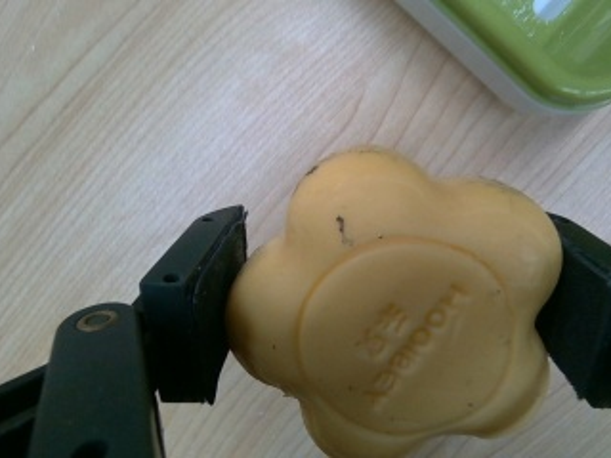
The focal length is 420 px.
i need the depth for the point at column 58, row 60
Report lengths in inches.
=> 6.1 inches
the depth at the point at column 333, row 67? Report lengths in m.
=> 0.144 metres
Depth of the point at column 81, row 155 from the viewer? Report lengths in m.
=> 0.160 metres
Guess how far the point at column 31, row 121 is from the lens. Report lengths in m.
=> 0.159 metres
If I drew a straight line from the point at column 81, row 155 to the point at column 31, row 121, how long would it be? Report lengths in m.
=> 0.021 metres
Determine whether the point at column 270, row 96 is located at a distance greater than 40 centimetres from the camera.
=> No
